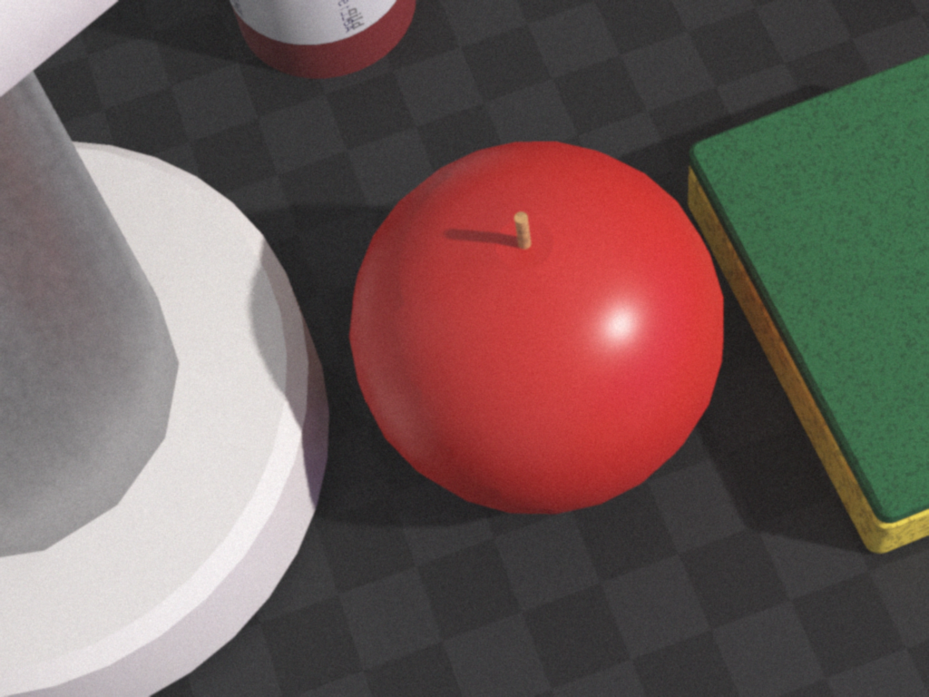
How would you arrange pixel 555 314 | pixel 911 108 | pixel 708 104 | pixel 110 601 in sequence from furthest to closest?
pixel 708 104
pixel 911 108
pixel 110 601
pixel 555 314

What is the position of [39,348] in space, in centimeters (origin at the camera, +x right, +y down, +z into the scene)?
(-7.7, 0.0, 31.6)

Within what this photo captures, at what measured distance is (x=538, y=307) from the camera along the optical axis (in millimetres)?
340

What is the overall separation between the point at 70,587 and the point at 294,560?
0.056 meters

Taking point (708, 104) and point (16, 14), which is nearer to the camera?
point (16, 14)

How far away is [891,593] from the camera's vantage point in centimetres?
38.2

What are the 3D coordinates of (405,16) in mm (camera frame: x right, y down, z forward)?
(-15, -86, 457)

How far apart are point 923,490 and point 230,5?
225mm

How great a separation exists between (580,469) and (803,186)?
0.094 meters

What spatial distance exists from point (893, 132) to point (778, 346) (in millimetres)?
58

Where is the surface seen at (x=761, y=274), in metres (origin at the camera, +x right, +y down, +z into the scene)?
(0.066, -0.016, 0.391)

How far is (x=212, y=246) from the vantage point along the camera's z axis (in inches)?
15.64

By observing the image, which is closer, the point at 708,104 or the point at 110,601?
the point at 110,601

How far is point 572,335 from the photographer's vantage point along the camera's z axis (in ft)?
1.115

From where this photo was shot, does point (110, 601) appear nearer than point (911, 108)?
Yes

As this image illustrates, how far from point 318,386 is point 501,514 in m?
0.051

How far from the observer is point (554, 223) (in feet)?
1.138

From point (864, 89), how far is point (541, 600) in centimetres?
14.0

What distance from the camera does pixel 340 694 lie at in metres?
0.385

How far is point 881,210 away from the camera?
395 mm

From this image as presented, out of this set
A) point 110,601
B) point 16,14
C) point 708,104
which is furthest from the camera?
point 708,104

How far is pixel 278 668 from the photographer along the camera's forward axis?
38.9 cm

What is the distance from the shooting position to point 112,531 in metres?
0.369
